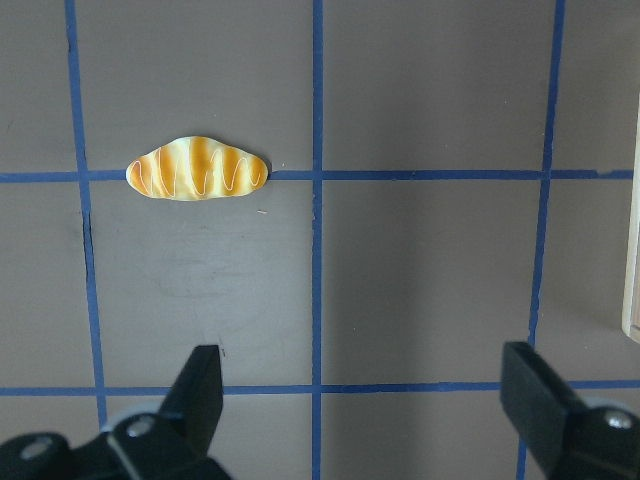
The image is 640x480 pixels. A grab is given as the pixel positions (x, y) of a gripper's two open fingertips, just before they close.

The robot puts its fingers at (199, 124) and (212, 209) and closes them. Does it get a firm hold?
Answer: Yes

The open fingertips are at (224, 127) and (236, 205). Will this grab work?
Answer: Yes

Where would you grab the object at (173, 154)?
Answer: [[195, 126], [204, 209]]

